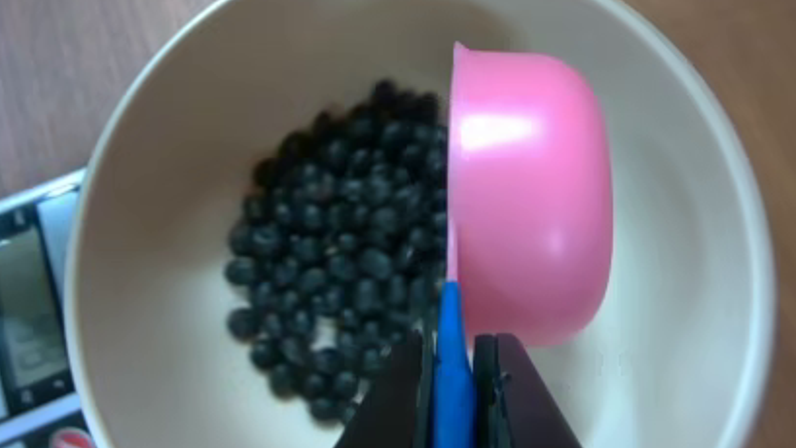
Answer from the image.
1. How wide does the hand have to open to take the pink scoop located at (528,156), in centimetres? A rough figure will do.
3
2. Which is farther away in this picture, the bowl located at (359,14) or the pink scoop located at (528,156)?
bowl
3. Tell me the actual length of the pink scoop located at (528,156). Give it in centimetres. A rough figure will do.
6
